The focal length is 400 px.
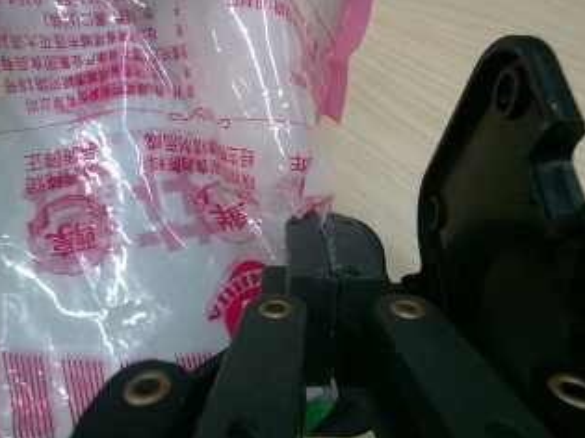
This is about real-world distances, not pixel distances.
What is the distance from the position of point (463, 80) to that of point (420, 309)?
24.6 cm

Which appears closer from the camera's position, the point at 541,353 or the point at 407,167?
the point at 541,353

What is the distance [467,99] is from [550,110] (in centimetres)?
3.2

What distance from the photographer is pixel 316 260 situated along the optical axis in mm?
89

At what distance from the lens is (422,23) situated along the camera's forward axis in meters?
0.30

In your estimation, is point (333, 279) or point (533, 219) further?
point (333, 279)

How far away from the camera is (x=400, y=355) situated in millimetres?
61

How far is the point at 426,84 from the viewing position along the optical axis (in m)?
0.28

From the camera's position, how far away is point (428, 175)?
12.3 cm

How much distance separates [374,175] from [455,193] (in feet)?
0.47

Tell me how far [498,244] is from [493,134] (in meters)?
0.02

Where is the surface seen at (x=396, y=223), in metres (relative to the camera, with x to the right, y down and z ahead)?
(0.060, 0.003, 0.234)

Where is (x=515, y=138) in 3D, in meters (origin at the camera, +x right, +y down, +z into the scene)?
(0.042, -0.015, 0.076)

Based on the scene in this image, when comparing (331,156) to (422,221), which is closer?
(422,221)

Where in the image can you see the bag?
(121, 227)

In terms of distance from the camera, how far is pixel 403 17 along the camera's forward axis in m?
0.31

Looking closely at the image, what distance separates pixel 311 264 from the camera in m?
0.09

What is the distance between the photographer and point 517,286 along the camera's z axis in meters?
0.06
